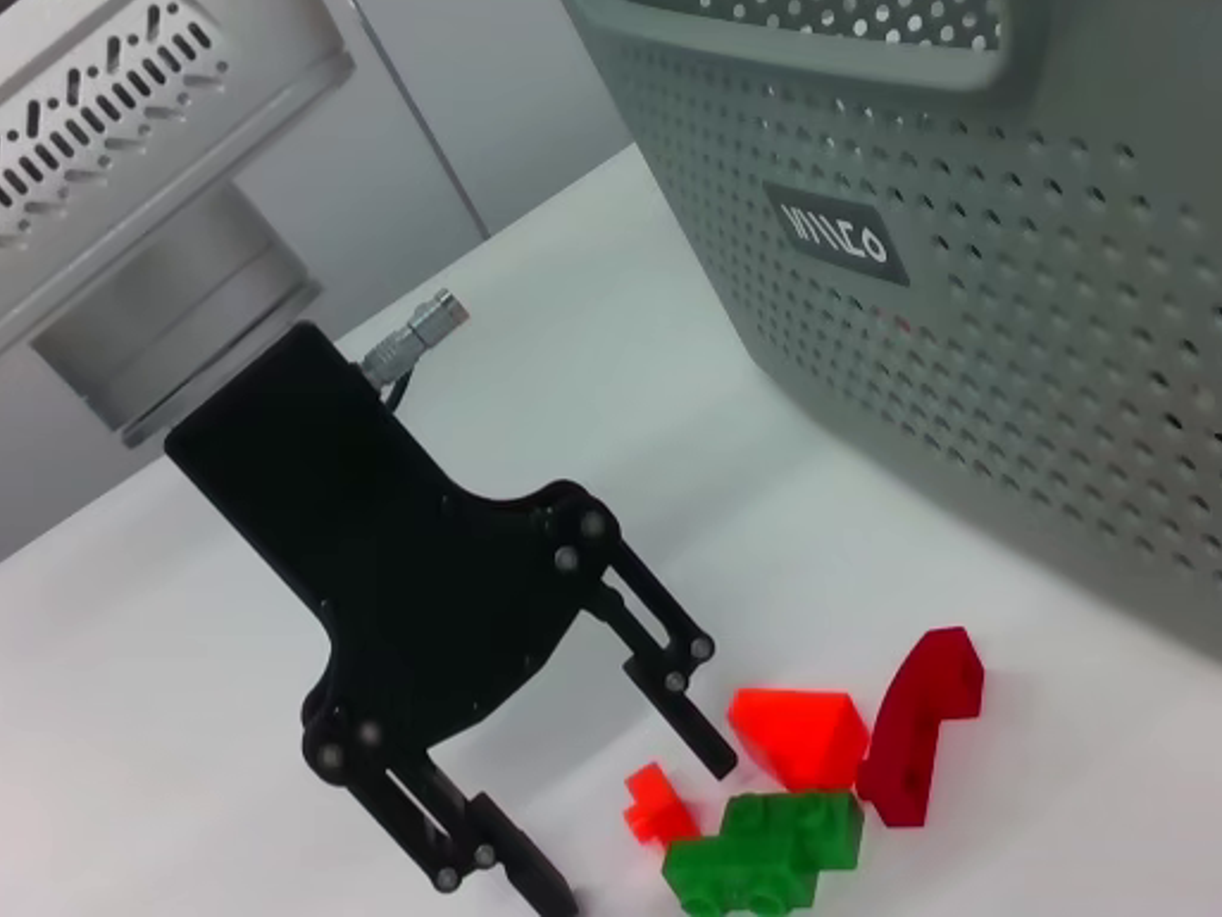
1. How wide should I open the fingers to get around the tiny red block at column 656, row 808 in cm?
1.4 centimeters
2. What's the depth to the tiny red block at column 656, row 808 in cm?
35.7 centimeters
